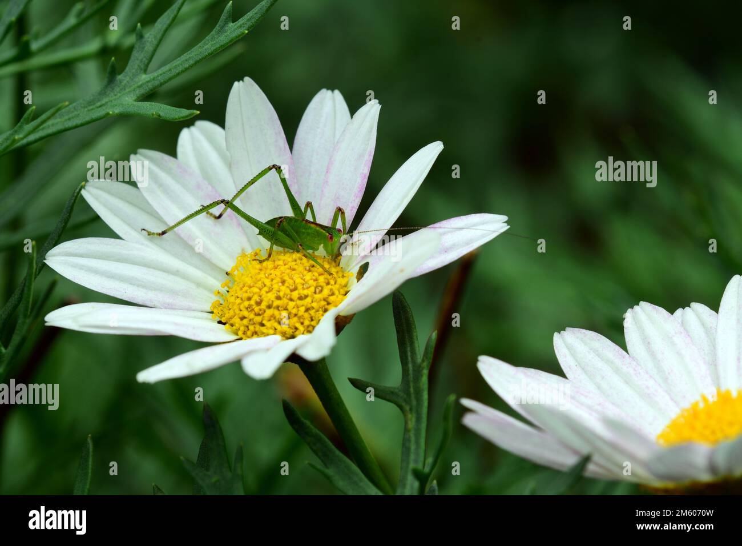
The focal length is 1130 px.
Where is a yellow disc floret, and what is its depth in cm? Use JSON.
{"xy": [278, 294], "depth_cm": 12.3}
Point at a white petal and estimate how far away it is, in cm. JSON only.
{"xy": [138, 321], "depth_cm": 10.9}
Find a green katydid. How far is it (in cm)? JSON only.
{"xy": [290, 227], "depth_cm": 12.9}
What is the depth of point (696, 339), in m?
0.113
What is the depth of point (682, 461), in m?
0.094
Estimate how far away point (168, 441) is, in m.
0.165
